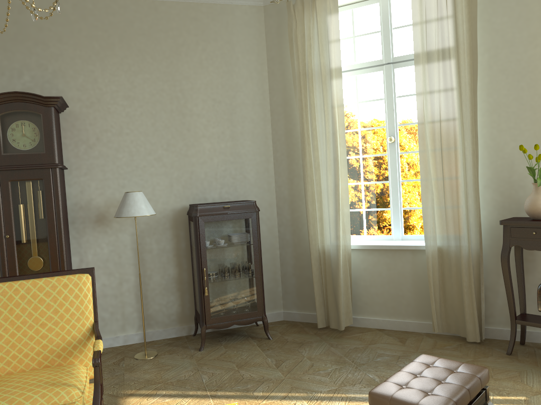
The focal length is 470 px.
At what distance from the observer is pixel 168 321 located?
16.1 feet

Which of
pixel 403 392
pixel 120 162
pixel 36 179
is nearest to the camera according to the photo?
pixel 403 392

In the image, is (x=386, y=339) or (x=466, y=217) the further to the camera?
(x=386, y=339)

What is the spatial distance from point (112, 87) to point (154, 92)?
1.33 ft

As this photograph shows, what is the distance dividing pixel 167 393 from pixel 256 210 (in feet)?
6.01

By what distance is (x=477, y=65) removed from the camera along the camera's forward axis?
4005 millimetres

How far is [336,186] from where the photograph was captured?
181 inches

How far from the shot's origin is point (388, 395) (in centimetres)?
212

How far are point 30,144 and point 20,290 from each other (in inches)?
68.2

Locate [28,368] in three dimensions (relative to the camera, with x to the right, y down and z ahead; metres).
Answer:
(-1.41, 0.97, 2.74)

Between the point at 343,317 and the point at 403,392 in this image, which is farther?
the point at 343,317

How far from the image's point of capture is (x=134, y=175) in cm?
477

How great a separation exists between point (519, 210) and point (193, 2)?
3779 millimetres

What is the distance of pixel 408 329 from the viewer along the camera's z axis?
182 inches

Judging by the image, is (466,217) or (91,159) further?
(91,159)

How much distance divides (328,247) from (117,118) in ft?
8.22

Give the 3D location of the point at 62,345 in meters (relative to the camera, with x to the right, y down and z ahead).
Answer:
(-1.25, 0.85, 2.80)

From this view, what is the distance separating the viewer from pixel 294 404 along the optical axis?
3.25m

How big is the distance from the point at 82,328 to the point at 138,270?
1.97 metres

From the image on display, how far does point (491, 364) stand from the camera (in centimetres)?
371

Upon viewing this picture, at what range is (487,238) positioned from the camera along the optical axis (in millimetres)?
4245

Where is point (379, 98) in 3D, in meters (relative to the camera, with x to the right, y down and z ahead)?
(1.14, -1.10, 4.93)

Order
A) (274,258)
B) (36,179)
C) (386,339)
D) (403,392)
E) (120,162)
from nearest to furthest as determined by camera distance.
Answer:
(403,392)
(36,179)
(386,339)
(120,162)
(274,258)
